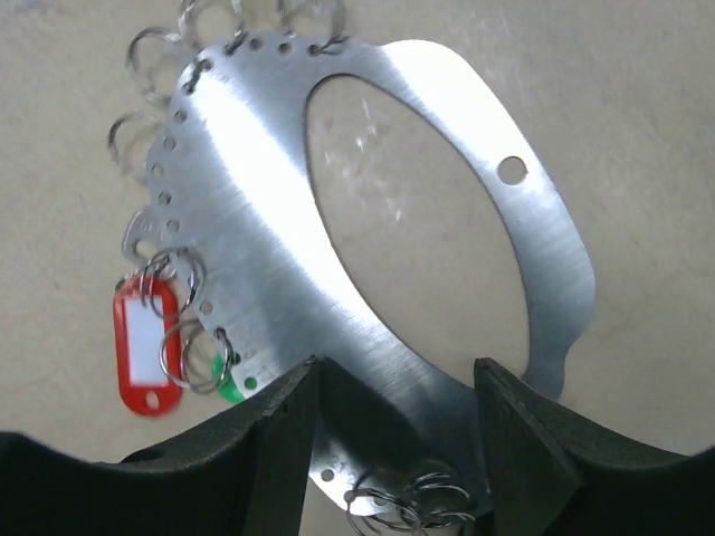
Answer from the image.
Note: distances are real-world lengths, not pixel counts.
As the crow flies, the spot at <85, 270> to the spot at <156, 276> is 2.7 cm.
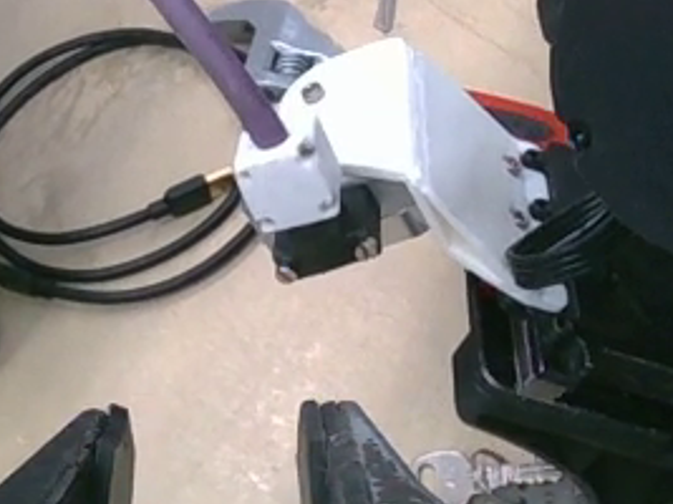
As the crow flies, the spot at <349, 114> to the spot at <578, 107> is 7.9 cm.
